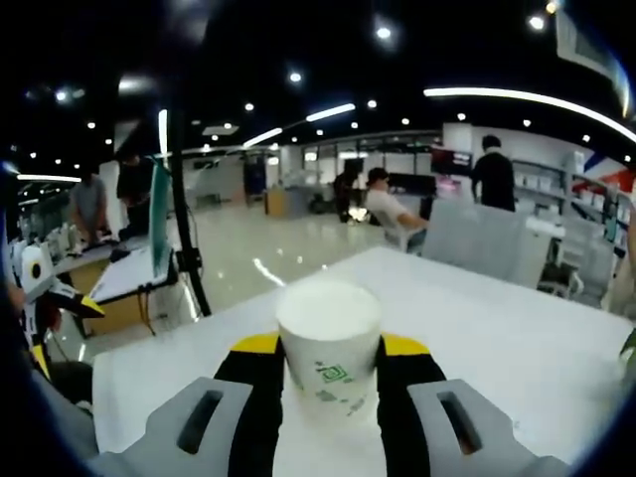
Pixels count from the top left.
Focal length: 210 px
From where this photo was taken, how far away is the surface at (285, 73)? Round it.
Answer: I'd say 2.5 metres.
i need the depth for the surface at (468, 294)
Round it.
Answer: It's about 0.5 metres away.
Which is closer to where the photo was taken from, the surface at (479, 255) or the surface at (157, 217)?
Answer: The nearer one is the surface at (157, 217).
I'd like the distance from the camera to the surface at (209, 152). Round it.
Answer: Maybe 4.9 metres.
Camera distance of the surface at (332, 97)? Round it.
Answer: It's about 3.6 metres away.
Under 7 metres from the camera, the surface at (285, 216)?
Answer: Yes
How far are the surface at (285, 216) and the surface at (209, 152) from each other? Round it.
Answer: ~3.0 metres
